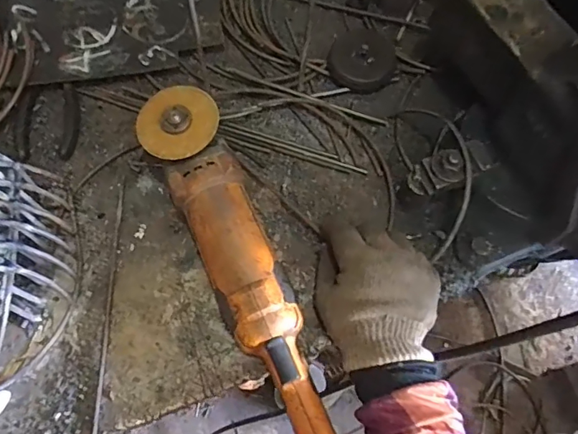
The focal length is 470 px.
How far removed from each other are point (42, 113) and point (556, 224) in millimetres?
548

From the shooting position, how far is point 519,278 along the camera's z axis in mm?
1366

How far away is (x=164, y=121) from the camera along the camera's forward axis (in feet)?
1.427

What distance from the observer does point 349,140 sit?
1.754 ft

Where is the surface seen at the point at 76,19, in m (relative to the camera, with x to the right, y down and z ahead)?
(-0.261, -0.243, 0.569)

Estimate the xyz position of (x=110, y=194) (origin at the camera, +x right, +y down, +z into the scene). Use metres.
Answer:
(-0.193, -0.024, 0.502)

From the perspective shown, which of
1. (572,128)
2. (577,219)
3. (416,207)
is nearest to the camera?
(572,128)

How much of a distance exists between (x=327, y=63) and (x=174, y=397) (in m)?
0.402

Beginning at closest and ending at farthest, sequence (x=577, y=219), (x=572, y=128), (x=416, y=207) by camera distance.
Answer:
(x=572, y=128), (x=577, y=219), (x=416, y=207)

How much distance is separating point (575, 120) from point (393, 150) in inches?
7.79

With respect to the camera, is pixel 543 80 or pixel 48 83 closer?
pixel 543 80

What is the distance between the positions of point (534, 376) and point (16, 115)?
4.375 feet

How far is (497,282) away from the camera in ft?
4.551

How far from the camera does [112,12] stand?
22.75 inches

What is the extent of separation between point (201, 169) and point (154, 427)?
1.004 m

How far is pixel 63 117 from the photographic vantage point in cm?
53.7

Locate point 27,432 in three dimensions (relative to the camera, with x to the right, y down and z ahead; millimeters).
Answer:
(-224, 184, 396)

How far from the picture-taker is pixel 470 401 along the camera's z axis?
1259mm

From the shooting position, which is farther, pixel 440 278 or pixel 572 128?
pixel 440 278

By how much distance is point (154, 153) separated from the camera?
1.413 feet

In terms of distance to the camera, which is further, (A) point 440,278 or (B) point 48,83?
(B) point 48,83

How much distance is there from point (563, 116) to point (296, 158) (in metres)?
0.260

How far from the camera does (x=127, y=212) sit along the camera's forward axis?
19.44 inches
